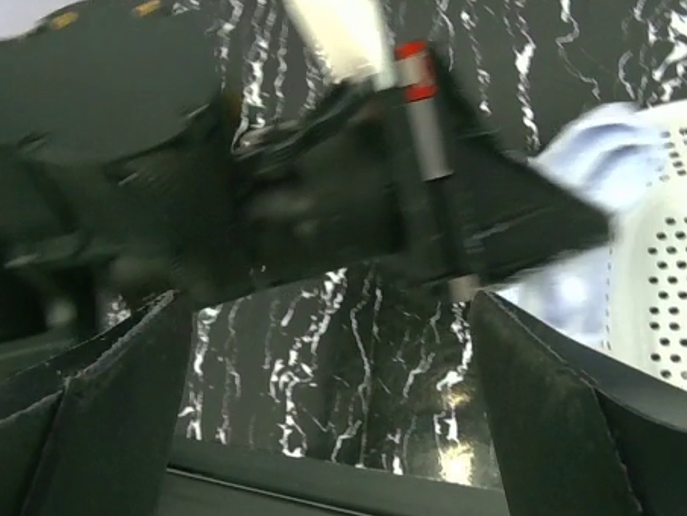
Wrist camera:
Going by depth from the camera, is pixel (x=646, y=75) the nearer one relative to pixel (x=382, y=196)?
No.

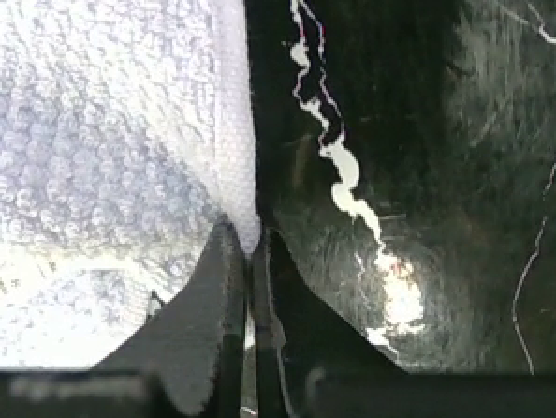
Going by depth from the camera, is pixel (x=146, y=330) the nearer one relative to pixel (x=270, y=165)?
Yes.

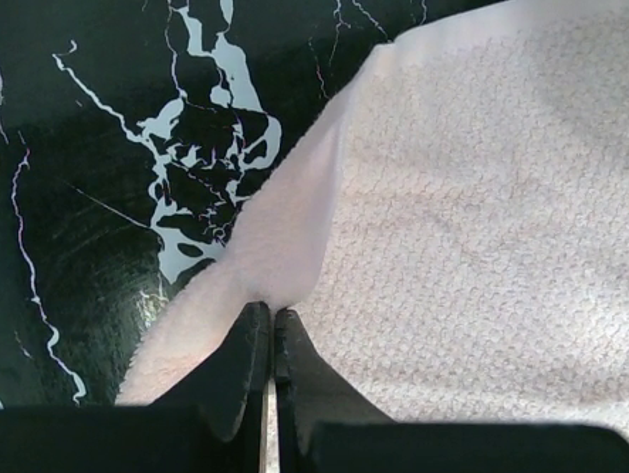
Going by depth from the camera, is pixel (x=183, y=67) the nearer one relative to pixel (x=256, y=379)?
No.

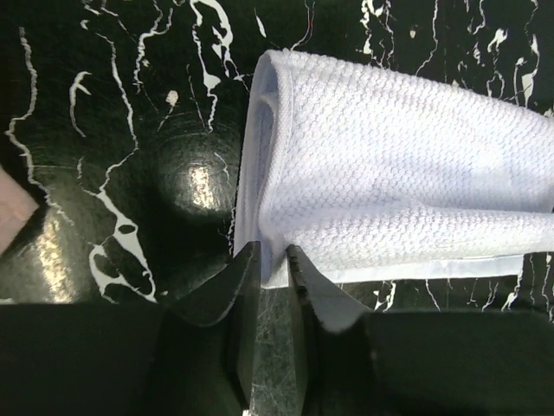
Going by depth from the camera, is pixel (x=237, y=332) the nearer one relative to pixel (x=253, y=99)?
Yes.

